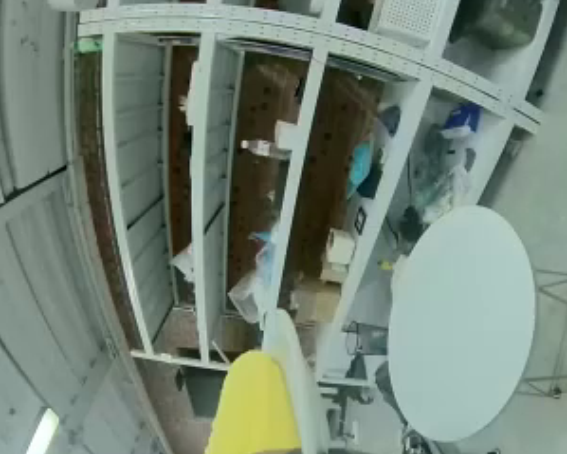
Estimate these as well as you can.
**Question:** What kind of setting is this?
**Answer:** An indoor room with storage shelving

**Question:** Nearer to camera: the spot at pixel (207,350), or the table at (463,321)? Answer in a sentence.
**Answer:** Between the spot at pixel (207,350) and the table at (463,321), the one closer to the camera is the table at (463,321).

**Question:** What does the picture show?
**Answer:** A tilted view of a room with pale metal-framed shelves holding bags, boxes and a bottle, a white oval tabletop, and a yellow-tipped gripper in front.

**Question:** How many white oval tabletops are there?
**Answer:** There is one white oval tabletop.

